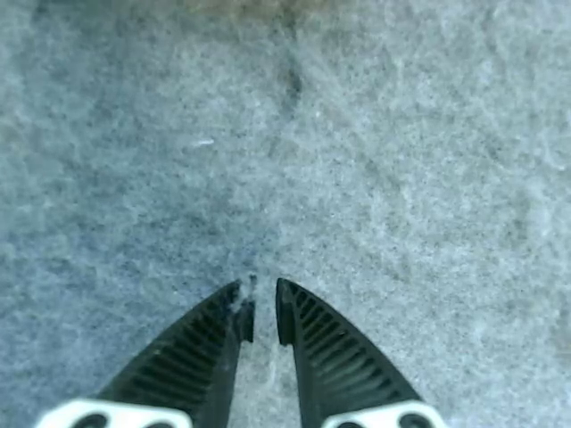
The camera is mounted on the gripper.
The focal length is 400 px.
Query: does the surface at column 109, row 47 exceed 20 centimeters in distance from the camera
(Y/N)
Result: N
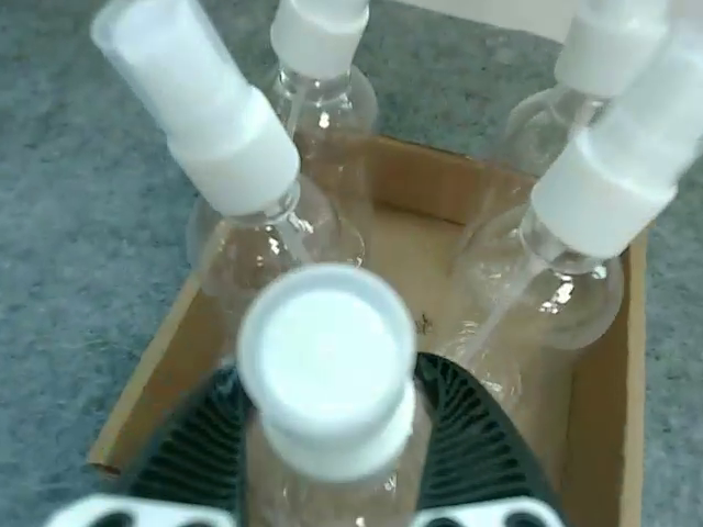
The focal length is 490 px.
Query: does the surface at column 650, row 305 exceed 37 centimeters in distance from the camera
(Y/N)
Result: N
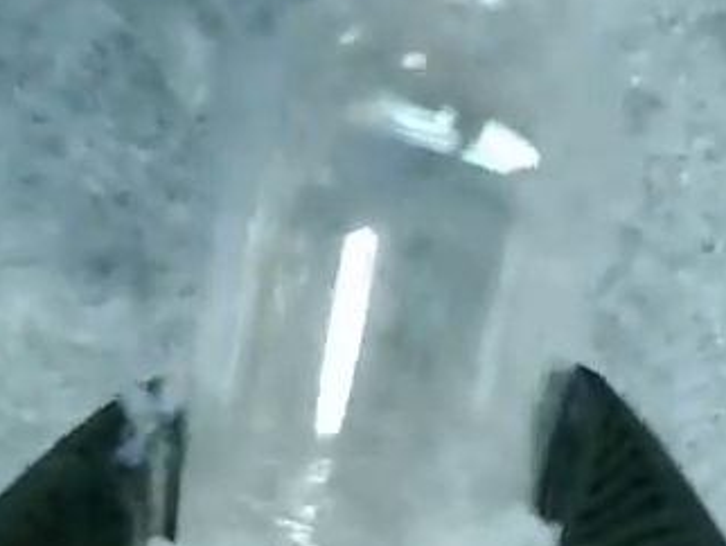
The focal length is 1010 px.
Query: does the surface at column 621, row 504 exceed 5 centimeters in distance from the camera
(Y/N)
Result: Y
